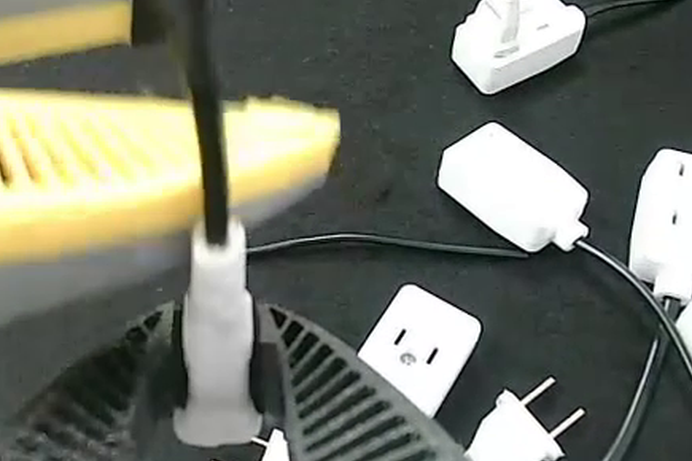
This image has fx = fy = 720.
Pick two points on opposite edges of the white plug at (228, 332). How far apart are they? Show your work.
Real size ≈ 1.1 cm
Edge pixels: (182, 336), (255, 330)
Size in pixels = √((255 − 182)² + (336 − 330)²) = 73 px
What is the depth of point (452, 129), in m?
0.30
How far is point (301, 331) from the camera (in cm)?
12.1
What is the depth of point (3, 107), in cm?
8.5
